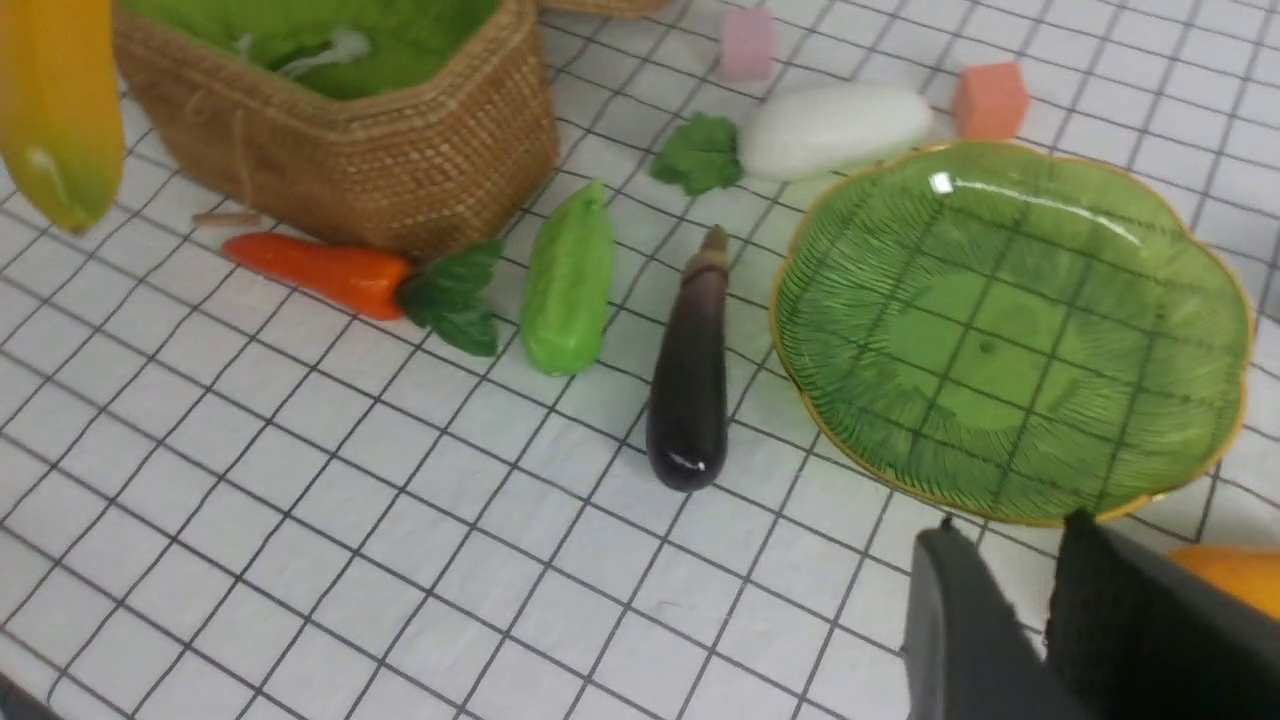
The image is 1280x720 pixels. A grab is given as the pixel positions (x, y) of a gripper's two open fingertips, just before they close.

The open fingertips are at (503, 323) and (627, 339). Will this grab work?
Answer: Yes

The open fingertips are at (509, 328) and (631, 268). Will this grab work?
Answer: Yes

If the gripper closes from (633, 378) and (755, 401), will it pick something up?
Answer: Yes

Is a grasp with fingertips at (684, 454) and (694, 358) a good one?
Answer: No

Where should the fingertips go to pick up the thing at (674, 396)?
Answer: [[644, 363], [742, 363]]

